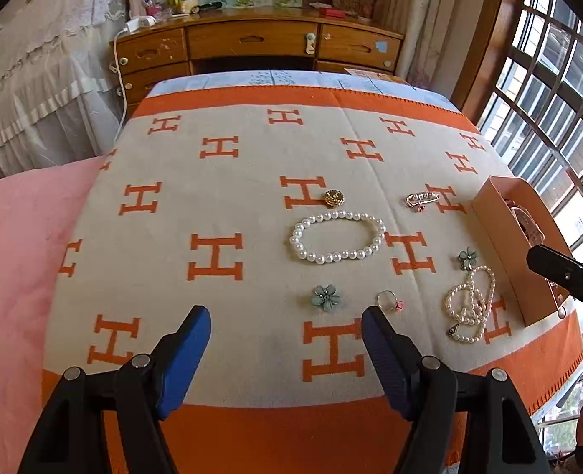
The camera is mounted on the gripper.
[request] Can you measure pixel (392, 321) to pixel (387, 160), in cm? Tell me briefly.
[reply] The distance of pixel (392, 321) from pixel (387, 160) is about 20.1 centimeters.
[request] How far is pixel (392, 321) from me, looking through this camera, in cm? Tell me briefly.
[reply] Along the camera's viewing axis, pixel (392, 321) is 18.4 centimeters out.
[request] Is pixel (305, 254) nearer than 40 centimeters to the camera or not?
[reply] Yes
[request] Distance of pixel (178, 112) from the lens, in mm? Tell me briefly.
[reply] Pixel (178, 112) is at a depth of 333 millimeters.
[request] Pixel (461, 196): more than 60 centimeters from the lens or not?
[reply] No
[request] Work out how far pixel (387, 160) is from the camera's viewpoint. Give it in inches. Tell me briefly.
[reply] The distance from the camera to pixel (387, 160) is 11.6 inches.
